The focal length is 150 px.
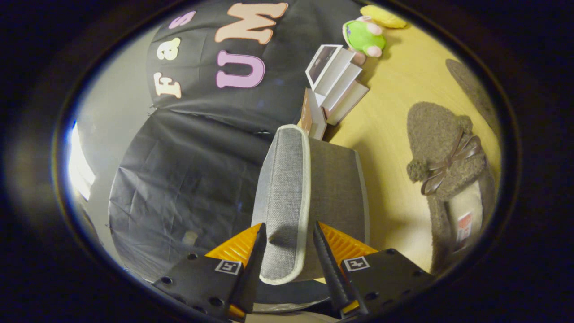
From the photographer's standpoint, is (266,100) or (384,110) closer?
(384,110)

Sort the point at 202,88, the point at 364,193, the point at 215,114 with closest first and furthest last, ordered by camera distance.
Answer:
the point at 364,193 → the point at 202,88 → the point at 215,114

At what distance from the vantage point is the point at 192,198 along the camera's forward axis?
0.761 m

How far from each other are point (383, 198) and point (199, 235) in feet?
3.149

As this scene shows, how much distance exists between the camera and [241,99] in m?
0.832

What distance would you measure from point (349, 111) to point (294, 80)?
529 mm

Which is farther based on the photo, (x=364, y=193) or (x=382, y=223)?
(x=364, y=193)

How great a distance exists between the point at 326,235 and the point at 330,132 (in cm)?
37.9

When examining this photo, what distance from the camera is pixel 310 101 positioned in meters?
0.431

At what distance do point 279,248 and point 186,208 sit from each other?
902 mm

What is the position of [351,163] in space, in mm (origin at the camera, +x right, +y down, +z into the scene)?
(113, -8, 256)

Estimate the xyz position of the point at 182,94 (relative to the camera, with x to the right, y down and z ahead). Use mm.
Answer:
(-805, -625, 741)

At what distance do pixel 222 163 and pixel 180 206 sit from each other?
0.440 meters

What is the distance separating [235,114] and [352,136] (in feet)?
2.943

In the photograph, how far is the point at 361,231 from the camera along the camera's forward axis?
19.4 centimetres

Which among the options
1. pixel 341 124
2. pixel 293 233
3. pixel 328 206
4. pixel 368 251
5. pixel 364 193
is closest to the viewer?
pixel 368 251

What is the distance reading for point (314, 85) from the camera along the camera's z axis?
12.86 inches

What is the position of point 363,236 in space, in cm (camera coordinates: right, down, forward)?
(11.7, 12.8, 19.1)

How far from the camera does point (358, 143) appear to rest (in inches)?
12.30

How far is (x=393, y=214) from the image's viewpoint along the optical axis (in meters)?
0.183

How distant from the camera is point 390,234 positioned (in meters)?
0.171

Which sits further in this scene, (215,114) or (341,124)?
(215,114)

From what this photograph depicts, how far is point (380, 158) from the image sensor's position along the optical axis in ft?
0.801
